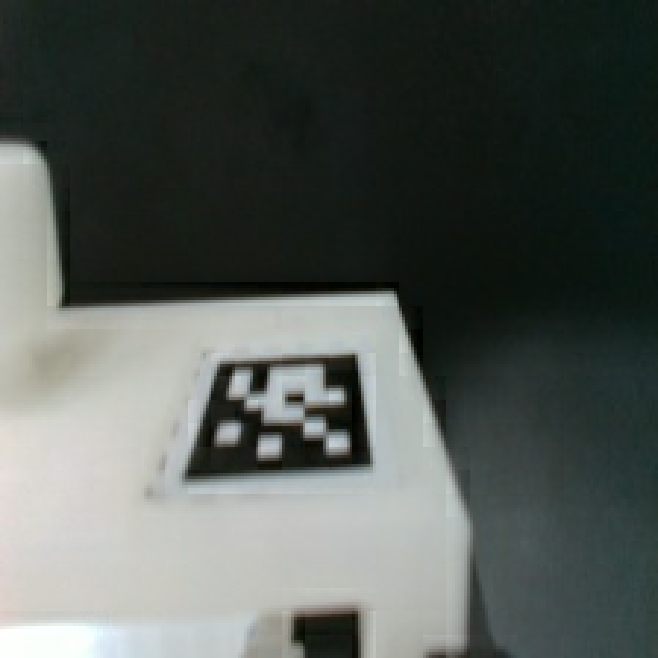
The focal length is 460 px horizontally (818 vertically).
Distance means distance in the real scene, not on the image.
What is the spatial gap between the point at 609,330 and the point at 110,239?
9.5cm

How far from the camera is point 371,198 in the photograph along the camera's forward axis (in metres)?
0.083

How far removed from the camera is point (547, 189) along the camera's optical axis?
83 millimetres

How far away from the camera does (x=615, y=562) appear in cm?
9.6

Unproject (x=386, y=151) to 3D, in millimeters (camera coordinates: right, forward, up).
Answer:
(9, 82, 18)

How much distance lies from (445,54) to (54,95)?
6.9 centimetres

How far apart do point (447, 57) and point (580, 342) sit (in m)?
0.040

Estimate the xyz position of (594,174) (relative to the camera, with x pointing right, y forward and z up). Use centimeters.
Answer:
(4.7, 8.2, 1.5)

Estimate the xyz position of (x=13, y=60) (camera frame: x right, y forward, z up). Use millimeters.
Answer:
(-57, 80, 26)

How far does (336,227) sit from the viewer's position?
0.276 ft

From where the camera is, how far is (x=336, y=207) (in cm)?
8.4

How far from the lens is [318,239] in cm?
8.5

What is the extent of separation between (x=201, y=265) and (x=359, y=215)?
3.0 centimetres

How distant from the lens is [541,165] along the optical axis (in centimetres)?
8.2

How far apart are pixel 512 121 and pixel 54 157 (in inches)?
3.24

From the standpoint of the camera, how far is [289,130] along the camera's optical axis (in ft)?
0.267

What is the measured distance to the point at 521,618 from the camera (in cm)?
9.8

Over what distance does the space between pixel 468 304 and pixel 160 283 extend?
0.192ft
